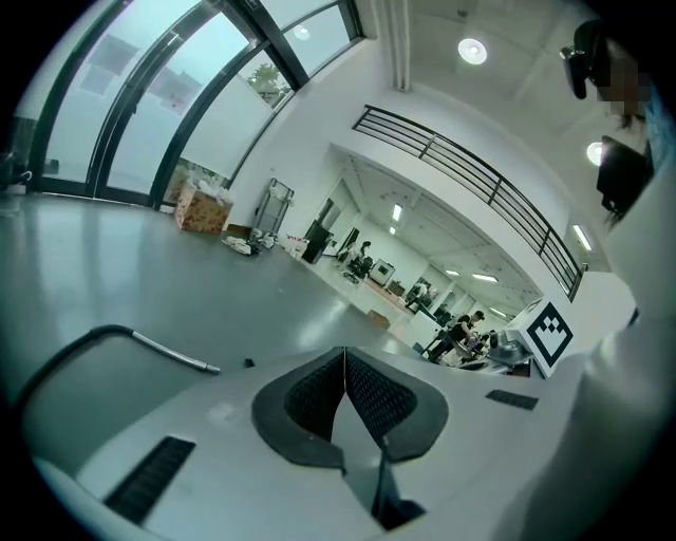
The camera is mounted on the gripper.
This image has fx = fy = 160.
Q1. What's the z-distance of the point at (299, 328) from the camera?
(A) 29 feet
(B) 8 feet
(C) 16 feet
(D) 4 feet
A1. (D)

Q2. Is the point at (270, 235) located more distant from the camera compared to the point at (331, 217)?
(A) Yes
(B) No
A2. (B)

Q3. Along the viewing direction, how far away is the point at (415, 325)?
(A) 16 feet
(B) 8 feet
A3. (A)

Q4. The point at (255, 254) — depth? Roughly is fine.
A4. 7 feet

